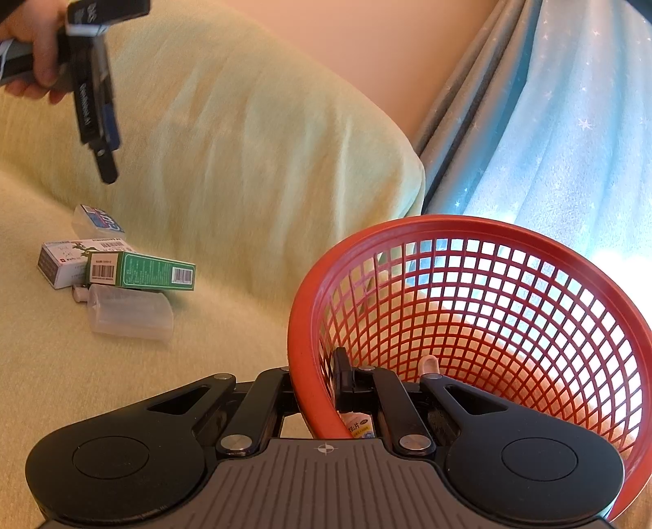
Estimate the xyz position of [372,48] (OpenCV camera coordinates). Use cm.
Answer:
(15.9, -78.4, 77.7)

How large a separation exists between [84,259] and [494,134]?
3.225 feet

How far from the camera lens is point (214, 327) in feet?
1.27

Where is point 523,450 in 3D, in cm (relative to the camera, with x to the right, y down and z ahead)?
(4.3, 3.5, 4.8)

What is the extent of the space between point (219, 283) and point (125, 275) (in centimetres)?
26.4

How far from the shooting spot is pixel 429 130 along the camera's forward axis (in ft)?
2.82

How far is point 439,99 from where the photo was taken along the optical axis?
33.55 inches

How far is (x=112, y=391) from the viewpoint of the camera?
0.601 ft

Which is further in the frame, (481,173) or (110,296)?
(481,173)

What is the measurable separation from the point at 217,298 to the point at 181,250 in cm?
10.3

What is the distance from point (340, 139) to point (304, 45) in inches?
20.78

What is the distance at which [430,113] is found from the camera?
33.91 inches

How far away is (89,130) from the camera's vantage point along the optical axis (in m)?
0.20

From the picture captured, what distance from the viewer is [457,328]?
208 mm

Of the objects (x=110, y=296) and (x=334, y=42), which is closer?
(x=110, y=296)

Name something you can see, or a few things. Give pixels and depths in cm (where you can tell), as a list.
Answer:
- small labelled packet (360,428)
- red mesh basket (309,309)
- blanket-covered cushion (252,134): 44.7 cm

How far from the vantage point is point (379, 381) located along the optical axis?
8.6 cm

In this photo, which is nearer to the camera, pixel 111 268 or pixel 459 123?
pixel 111 268
